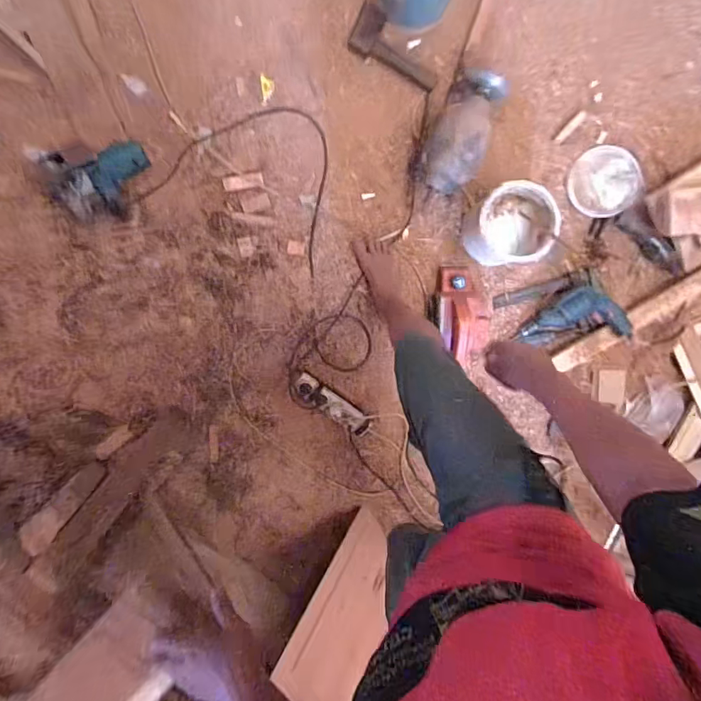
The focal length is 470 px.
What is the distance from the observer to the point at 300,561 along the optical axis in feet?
4.997

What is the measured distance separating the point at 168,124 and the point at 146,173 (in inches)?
6.19

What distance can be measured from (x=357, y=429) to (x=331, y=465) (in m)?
0.177

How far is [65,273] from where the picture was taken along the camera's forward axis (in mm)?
1346

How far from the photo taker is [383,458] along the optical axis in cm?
144.2

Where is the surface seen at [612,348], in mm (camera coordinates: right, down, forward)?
(750, -6, 1336)

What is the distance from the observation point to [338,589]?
1.295 metres

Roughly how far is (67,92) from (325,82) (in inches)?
29.39

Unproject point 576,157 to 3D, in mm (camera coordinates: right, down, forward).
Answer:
(630, -539, 1300)

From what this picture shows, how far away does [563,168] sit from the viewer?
1.307 metres

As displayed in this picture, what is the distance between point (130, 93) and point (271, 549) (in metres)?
1.442

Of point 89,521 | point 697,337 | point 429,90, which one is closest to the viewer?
point 89,521

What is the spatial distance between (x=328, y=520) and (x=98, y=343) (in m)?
0.891

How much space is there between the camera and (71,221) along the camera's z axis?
1.309 metres

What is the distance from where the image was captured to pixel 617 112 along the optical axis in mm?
1286

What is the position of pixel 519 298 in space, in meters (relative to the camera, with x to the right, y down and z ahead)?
(0.484, -0.148, 1.332)

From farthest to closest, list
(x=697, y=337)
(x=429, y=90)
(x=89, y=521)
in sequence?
1. (x=697, y=337)
2. (x=429, y=90)
3. (x=89, y=521)

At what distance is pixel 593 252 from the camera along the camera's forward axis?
1361 mm

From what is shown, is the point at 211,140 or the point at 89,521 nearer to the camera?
the point at 89,521

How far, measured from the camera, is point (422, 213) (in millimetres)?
1306

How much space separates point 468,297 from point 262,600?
1.144 m

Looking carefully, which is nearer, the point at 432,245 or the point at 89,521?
the point at 89,521

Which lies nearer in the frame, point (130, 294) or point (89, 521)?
point (89, 521)
